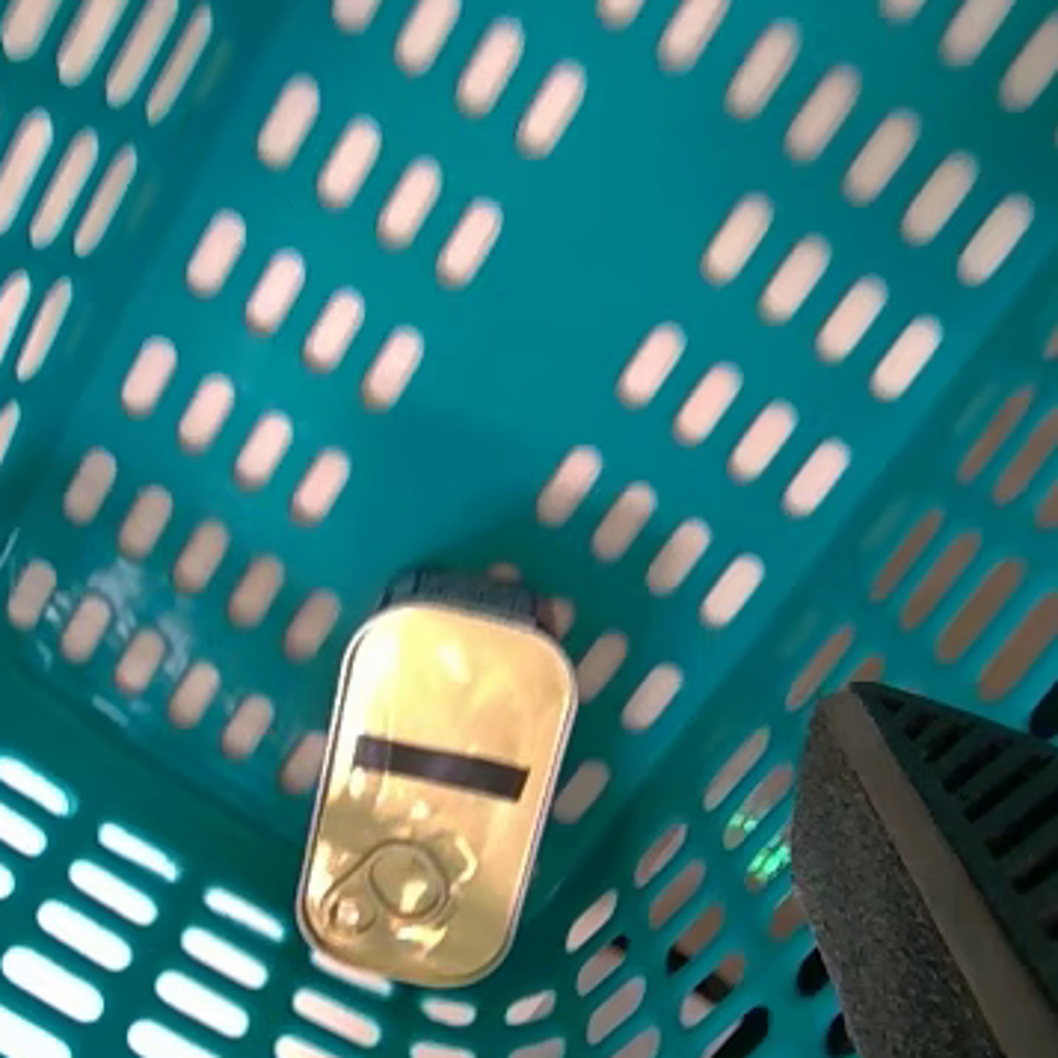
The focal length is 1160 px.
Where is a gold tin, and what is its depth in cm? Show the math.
Position in the image: (440, 786)
Opposite edges: (385, 980), (485, 578)
Span in pixels = √((485 - 385)² + (980 - 578)²) = 414 px
Physical span ≈ 10.7 cm
Depth = focal length × physical span / span in pixels = 1160 × 10.7 / 414 = 30.0 cm
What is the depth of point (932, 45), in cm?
27.3
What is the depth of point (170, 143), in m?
0.269
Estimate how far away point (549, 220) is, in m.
0.290
